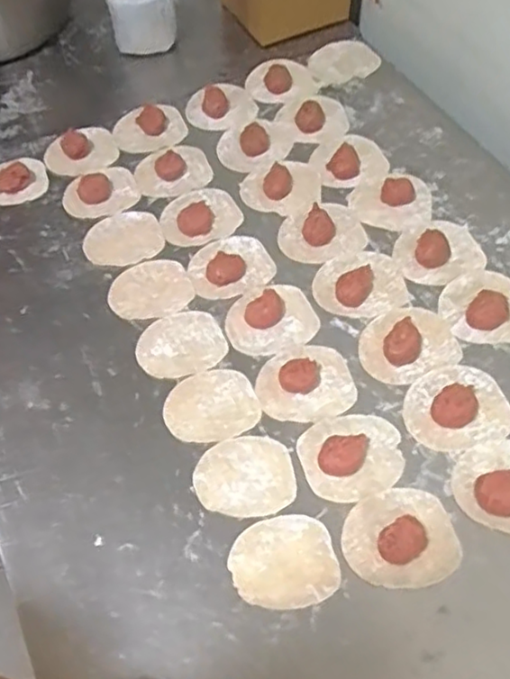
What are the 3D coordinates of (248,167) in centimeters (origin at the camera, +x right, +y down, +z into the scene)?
(-0.8, -18.8, 73.9)

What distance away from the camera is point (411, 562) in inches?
19.35

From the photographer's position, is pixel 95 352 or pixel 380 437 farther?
pixel 95 352

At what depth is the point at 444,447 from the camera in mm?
545

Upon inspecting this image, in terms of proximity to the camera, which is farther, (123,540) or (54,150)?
(54,150)

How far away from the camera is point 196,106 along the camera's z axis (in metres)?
0.786

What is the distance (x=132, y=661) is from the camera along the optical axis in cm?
45.8

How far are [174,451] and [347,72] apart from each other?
20.61 inches

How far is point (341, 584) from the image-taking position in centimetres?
48.5

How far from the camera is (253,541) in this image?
503 mm

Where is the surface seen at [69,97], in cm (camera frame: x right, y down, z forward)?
(-23.1, -30.0, 82.7)

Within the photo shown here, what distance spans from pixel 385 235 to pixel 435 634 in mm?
372

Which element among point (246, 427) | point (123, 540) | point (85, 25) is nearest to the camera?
point (123, 540)

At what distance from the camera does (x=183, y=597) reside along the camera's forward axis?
483mm

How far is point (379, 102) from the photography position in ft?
2.582

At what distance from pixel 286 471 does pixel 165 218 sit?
306 millimetres

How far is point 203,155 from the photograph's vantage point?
0.754 metres

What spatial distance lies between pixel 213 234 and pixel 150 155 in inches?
5.55

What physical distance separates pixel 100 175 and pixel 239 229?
0.166m

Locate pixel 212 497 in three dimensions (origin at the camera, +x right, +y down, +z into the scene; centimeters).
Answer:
(-3.4, 12.6, 52.4)

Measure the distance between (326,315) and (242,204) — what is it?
0.165 m

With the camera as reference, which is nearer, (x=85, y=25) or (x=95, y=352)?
(x=95, y=352)

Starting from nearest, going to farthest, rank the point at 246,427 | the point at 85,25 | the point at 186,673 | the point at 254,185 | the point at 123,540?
the point at 186,673, the point at 123,540, the point at 246,427, the point at 254,185, the point at 85,25
